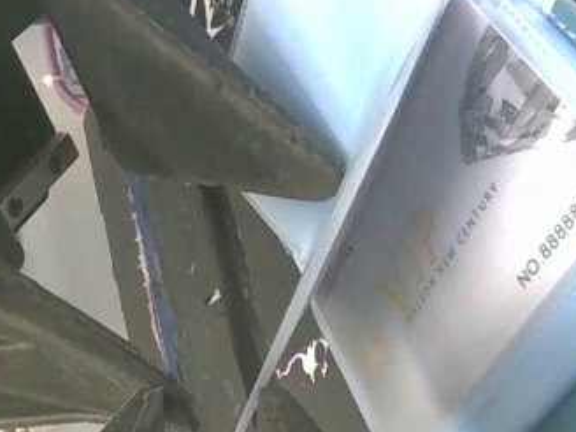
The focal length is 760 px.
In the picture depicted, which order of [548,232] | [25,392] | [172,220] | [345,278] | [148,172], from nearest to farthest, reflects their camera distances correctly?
[548,232] → [25,392] → [345,278] → [148,172] → [172,220]

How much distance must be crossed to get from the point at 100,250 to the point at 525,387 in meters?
0.339

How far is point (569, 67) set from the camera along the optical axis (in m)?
0.124

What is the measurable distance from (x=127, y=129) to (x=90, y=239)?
26.0 centimetres

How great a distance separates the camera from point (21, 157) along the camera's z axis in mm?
217

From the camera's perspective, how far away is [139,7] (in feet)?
0.616

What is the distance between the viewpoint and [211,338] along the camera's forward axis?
29.9 centimetres

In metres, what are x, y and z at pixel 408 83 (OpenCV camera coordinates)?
(0.024, -0.026, 0.159)

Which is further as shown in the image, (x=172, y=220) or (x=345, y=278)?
(x=172, y=220)

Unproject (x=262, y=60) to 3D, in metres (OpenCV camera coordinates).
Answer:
(-0.007, -0.042, 0.213)

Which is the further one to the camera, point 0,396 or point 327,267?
point 327,267

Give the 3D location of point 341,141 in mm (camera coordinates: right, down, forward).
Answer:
(12, -17, 185)

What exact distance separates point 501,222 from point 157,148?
0.350ft

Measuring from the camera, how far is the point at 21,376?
16.1 cm

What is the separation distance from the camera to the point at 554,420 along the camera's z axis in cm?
13.0

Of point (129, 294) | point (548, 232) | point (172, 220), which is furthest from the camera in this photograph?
point (129, 294)

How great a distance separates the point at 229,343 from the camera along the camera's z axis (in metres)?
0.284

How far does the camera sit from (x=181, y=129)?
8.00 inches

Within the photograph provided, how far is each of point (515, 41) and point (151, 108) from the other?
0.101 m

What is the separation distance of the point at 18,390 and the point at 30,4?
0.100m

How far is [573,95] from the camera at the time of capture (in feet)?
0.405

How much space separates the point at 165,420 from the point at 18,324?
34mm

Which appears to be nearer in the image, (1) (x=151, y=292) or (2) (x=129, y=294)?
(1) (x=151, y=292)
